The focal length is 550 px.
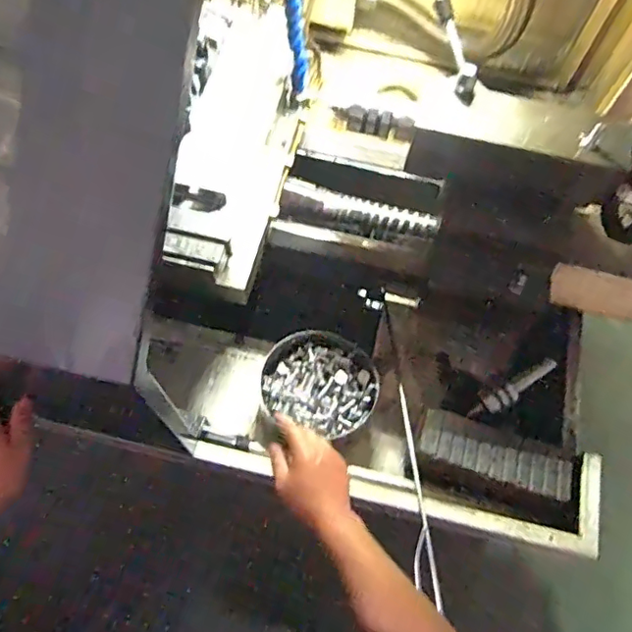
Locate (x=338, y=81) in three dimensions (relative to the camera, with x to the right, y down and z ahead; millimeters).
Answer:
(45, -482, 1141)

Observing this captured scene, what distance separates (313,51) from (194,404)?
742 mm

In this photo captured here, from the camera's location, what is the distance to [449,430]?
2.873ft

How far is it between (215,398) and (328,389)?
0.207m

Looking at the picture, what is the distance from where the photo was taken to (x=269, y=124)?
0.929 m

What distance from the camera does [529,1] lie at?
1013 millimetres

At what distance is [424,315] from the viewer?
1062mm

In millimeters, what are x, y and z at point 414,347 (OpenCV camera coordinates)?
(186, 60, 1047)

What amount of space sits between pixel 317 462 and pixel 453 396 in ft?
1.289

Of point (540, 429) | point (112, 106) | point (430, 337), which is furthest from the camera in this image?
point (430, 337)

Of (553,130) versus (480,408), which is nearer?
(553,130)

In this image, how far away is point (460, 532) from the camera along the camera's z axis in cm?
78.3

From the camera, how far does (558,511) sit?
826mm

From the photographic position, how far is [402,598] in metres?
0.568

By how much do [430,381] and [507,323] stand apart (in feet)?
0.573

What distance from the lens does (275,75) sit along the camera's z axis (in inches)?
37.12

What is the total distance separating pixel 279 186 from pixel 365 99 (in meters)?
0.326

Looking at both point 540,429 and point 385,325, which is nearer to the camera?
point 540,429

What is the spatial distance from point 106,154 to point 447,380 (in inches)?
26.62

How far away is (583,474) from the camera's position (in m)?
0.843

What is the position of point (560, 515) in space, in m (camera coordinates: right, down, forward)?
(0.364, 0.297, 0.824)

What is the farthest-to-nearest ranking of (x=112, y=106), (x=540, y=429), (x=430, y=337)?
(x=430, y=337) > (x=540, y=429) > (x=112, y=106)

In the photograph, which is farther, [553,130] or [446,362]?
[446,362]
